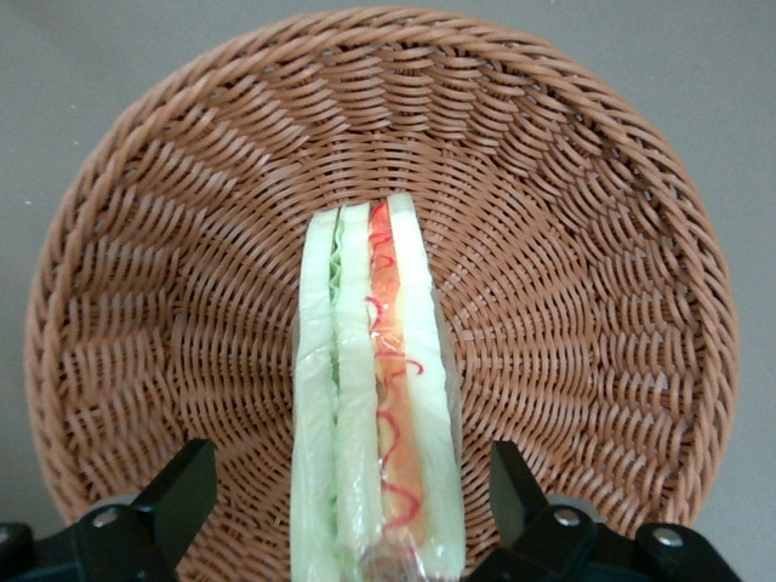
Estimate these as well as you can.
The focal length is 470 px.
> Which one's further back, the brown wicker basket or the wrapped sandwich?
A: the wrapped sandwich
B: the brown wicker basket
B
